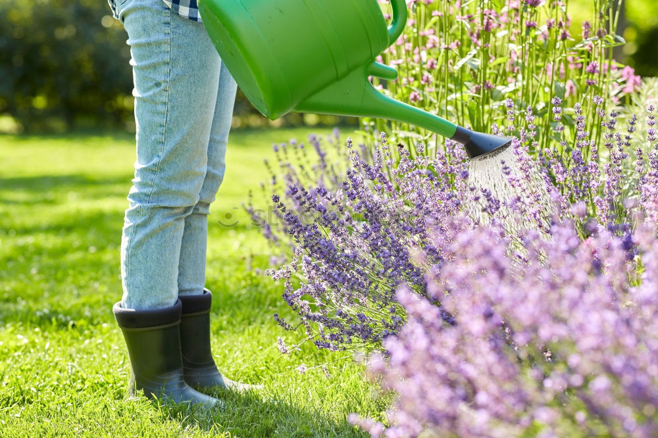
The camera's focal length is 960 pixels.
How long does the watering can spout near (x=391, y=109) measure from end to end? About 0.4 m
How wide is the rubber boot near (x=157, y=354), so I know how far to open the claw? About 0.1 m
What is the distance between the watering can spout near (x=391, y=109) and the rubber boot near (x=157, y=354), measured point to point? About 0.7 m
